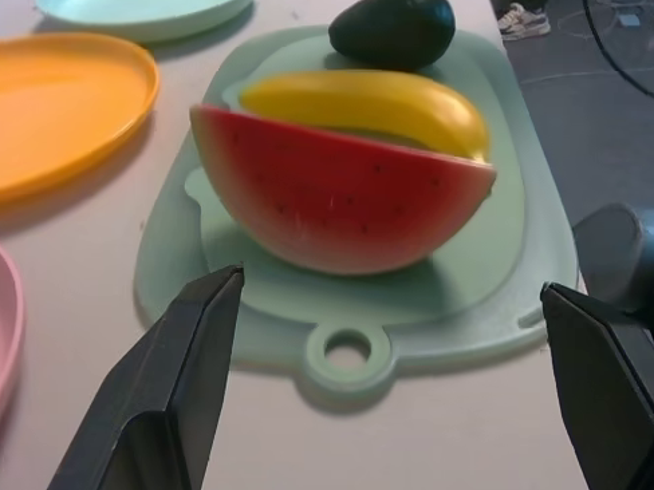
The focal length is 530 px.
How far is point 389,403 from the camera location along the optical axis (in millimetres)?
196

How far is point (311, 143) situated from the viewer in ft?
0.685

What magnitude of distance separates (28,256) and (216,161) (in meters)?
0.117

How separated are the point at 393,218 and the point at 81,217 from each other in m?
0.177

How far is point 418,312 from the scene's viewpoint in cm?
22.1

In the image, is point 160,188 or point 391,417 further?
point 160,188

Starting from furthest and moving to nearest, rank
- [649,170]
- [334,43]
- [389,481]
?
[649,170]
[334,43]
[389,481]

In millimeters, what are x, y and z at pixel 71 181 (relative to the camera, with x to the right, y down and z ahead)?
(-146, -36, 310)

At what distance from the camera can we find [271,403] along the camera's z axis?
200 mm

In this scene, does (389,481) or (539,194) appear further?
(539,194)

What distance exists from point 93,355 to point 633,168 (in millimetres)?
1587

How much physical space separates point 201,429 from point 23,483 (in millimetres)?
133

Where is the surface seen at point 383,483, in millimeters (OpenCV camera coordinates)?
(19, 81, 175)

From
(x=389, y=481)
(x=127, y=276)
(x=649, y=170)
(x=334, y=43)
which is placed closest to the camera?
(x=389, y=481)

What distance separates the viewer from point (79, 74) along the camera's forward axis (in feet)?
1.300

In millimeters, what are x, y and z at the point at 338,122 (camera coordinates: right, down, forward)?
(7, -76, 333)

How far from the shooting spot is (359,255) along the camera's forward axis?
0.221 metres

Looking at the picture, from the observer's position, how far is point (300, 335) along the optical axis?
217mm

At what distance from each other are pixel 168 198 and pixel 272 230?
0.088 meters

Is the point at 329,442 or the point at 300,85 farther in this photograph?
the point at 300,85

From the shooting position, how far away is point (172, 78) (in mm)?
396

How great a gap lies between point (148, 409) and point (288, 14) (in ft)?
1.488

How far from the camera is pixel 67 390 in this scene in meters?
0.211
